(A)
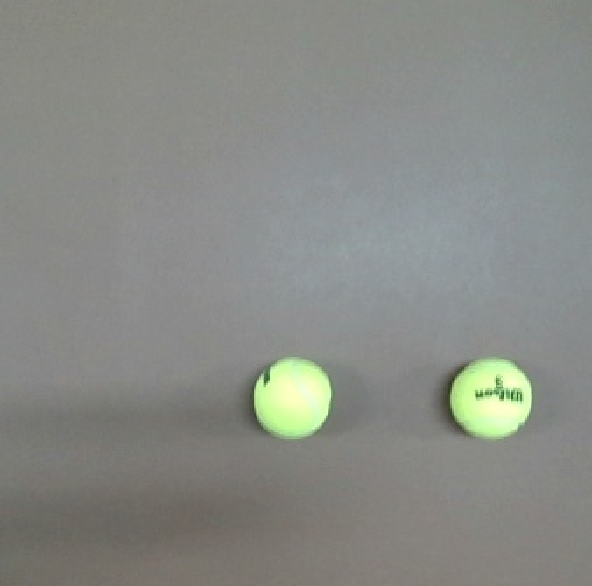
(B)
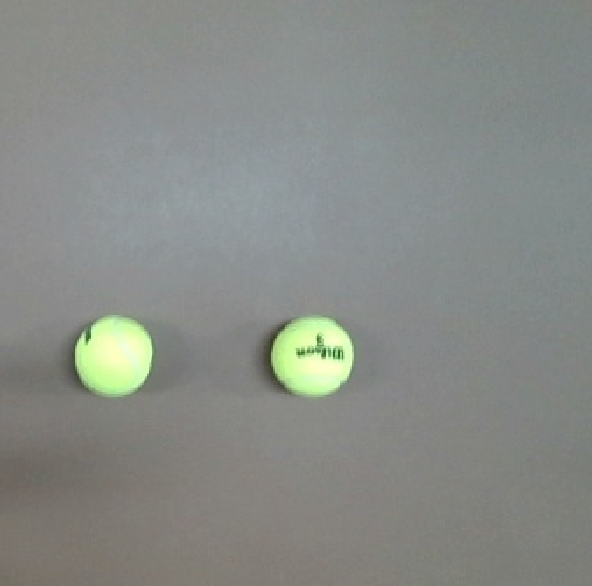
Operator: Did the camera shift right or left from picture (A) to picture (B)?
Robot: right
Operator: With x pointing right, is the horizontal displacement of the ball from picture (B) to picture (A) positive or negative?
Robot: positive
